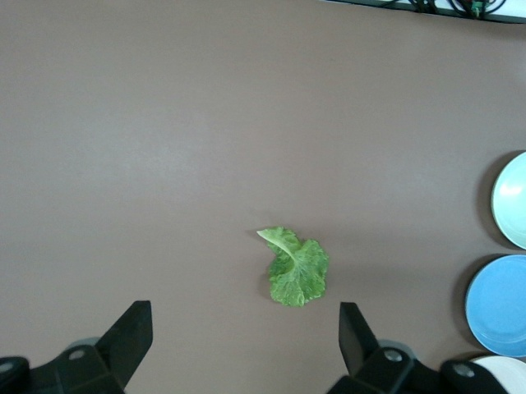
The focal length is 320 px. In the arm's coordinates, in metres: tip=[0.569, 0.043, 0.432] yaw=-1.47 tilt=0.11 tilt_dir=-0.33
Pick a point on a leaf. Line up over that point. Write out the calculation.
Leaf: pixel (298, 267)
Spot straight below the gripper: (250, 235)
Error right in the image ~ 0.087 m
Error up in the image ~ -0.059 m
Image right, in the arm's axes = (cos(yaw), sin(yaw)) = (cos(-1.47), sin(-1.47)) = (0.101, -0.995)
Image up, in the arm's axes = (-sin(yaw), cos(yaw)) = (0.995, 0.101)
Move = error right * image right + error up * image up = 0.087 * (0.101, -0.995) + (-0.059) * (0.995, 0.101) = (-0.050, -0.093) m
Target = tip + move = (0.569, 0.043) + (-0.050, -0.093) = (0.519, -0.050) m
Distance to move = sqrt((-0.050)**2 + (-0.093)**2) = 0.106 m
Lined up before the move (within 0.02 m)? 0.106 >= 0.02, so no
